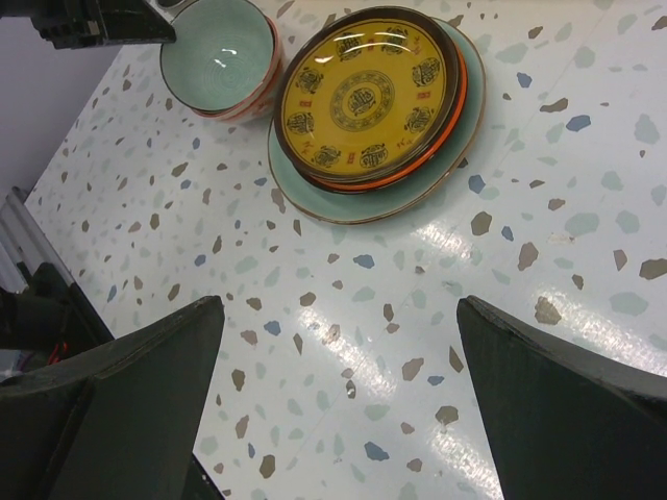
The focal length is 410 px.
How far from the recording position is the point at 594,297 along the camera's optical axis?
0.859 ft

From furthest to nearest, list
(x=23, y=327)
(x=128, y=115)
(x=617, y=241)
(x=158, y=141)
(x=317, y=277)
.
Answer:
(x=128, y=115) > (x=158, y=141) > (x=23, y=327) > (x=317, y=277) > (x=617, y=241)

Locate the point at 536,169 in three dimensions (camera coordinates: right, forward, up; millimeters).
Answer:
(142, 298, 64)

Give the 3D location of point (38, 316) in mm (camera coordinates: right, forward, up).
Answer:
(-337, 450, -66)

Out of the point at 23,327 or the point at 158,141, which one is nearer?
the point at 23,327

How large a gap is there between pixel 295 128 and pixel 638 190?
255 millimetres

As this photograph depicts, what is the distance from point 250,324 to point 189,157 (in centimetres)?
22.4

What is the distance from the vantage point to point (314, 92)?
0.351 metres

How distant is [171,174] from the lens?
0.482 meters

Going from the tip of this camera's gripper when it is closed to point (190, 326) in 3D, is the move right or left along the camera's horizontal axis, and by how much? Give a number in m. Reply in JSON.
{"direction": "left", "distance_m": 0.043}

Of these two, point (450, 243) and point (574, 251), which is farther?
point (450, 243)

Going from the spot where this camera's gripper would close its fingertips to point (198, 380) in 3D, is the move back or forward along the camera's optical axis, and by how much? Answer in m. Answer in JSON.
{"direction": "back", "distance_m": 0.023}

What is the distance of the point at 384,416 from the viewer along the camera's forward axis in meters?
0.303

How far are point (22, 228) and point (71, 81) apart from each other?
0.232 m

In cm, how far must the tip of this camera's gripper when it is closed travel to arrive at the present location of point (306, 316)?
20.8

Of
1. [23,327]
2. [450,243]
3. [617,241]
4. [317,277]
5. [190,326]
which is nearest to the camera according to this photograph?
[190,326]

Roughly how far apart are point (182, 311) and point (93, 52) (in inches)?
26.40

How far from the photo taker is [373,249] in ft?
1.117

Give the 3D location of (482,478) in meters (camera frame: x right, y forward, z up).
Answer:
(0.091, 0.265, -0.145)

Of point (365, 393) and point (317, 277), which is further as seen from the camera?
point (317, 277)

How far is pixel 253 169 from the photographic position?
1.392 ft

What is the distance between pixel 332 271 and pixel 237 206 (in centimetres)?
13.7

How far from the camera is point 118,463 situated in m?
0.082

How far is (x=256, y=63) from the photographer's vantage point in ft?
1.255

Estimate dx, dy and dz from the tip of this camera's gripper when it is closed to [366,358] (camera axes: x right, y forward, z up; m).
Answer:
(0.021, 0.171, -0.062)

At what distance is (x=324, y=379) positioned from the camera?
1.085ft

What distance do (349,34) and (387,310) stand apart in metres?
0.232
